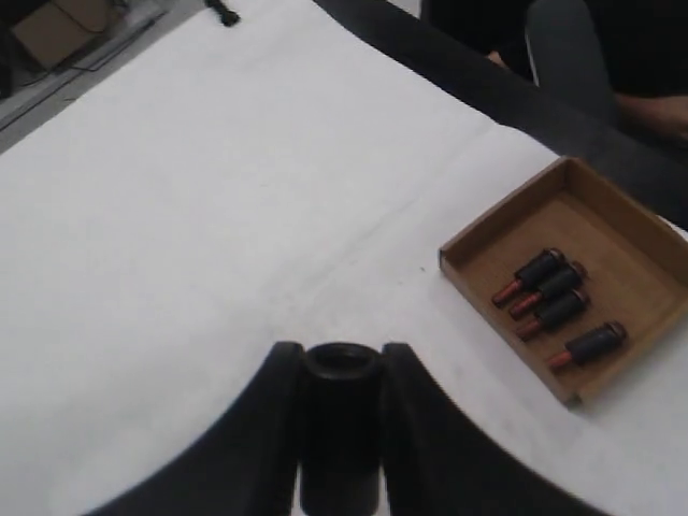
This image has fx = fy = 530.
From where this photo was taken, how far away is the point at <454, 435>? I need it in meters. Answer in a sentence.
In this image, the depth of the point at <454, 435> is roughly 0.080 m.
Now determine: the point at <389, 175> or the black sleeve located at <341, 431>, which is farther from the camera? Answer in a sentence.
Of the point at <389, 175> and the black sleeve located at <341, 431>, the one with the larger depth is the point at <389, 175>.
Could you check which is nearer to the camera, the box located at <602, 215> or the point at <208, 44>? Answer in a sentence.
The box located at <602, 215> and the point at <208, 44> differ in depth, and the closer of them is the box located at <602, 215>.
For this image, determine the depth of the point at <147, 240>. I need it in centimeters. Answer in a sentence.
The distance between the lens and the point at <147, 240> is 55.0 cm.
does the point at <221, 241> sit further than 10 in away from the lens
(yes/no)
Yes
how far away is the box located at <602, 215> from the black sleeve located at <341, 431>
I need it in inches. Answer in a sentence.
The distance from the black sleeve located at <341, 431> to the box located at <602, 215> is 17.8 in.
